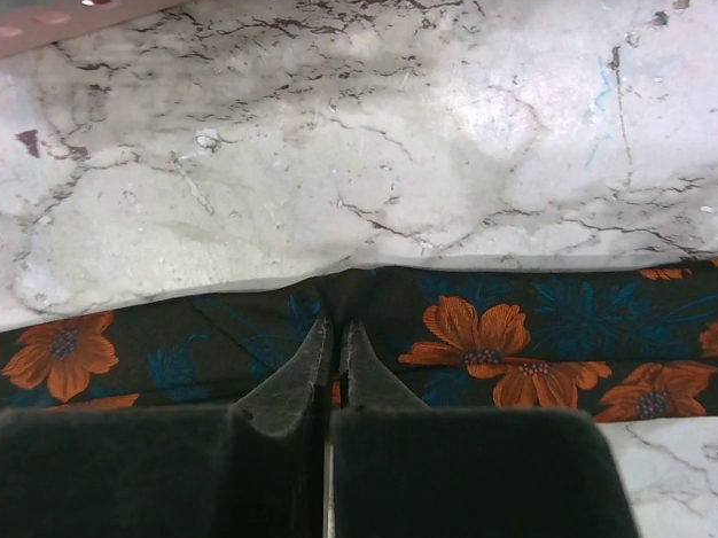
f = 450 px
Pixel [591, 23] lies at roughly 137 mm from the camera.
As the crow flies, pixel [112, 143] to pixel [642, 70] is 174 mm.
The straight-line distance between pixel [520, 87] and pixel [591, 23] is 28 mm.
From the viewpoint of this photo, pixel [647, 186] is 148 mm away.
